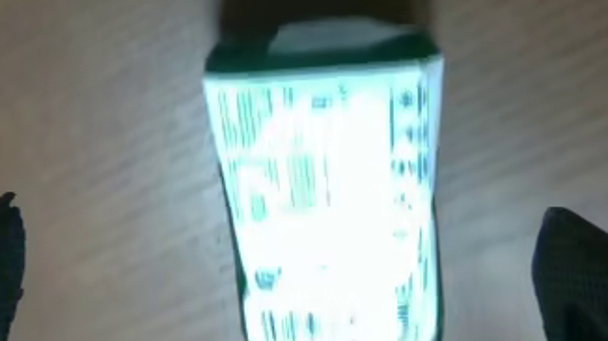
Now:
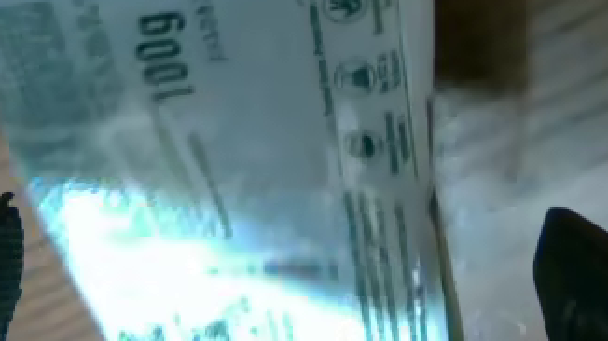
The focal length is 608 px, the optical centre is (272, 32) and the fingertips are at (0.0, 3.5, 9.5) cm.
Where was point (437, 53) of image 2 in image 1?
[443, 127]
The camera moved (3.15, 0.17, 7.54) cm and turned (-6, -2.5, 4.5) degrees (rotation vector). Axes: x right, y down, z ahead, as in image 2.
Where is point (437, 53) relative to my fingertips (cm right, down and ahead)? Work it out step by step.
In image 1: (443, 127)
Lens distortion: small
Without the rotation = (443, 127) rotated by (6, 2.5, -4.5) degrees = (475, 49)
Parallax in x = 475 − 437 = 38 px
Pixels from centre = 475 − 272 = 203 px
Depth = (focal length × move right − pixels from centre × move ahead) / parallax = (608 × 3.15 − 203 × 7.54) / 38 = (1915.2 − 1530.62) / 38 = 384.58 / 38 = 10.1 cm
Right of the camera = (x − centre x) × depth / focal length = (437 − 272) × 10.1 / 608 = 2.7 cm
Down from the camera = (y − centre y) × depth / focal length = (53 − 32) × 10.1 / 608 = 0.3 cm
Offset = (right, down, depth) − fingertips = (2.7, 0.3, 10.1) − (0.0, 3.5, 9.5) = (2.7, -3.2, 0.6) cm
Is that point where the fingertips would close? no
